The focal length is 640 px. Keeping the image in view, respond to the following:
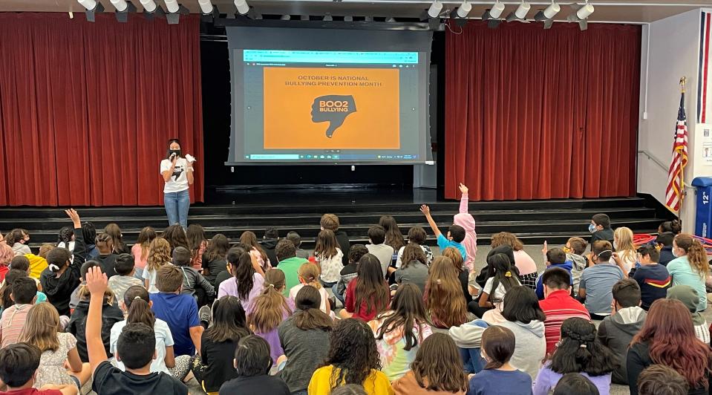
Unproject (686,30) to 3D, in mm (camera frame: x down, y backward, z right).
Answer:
(-2452, -9461, 4860)

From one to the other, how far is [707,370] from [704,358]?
0.06m

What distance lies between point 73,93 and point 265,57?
2861 millimetres

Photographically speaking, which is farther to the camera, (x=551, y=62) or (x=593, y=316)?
(x=551, y=62)

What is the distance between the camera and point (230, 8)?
9195 millimetres

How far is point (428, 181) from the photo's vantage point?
1215 cm

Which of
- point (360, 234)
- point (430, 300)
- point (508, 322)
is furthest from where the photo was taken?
point (360, 234)

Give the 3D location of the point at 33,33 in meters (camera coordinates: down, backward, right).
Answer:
(-2.36, -9.26, -4.64)

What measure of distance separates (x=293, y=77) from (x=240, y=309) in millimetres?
6390

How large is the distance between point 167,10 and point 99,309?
22.7ft

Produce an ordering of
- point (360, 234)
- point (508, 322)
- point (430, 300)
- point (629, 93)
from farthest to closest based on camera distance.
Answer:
point (629, 93), point (360, 234), point (430, 300), point (508, 322)

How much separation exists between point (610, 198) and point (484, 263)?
3623 mm

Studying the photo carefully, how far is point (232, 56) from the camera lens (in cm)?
930

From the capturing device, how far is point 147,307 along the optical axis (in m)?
3.36

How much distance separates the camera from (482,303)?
15.9 feet

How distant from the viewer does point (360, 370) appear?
2.79 metres

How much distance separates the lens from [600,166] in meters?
10.6

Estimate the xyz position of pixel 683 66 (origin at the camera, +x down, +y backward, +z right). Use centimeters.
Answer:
(-195, -955, 486)

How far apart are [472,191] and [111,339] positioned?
24.3ft

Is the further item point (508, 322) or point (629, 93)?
point (629, 93)

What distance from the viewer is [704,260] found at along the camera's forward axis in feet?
17.4

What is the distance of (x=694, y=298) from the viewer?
4.02 m

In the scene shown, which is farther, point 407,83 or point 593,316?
point 407,83
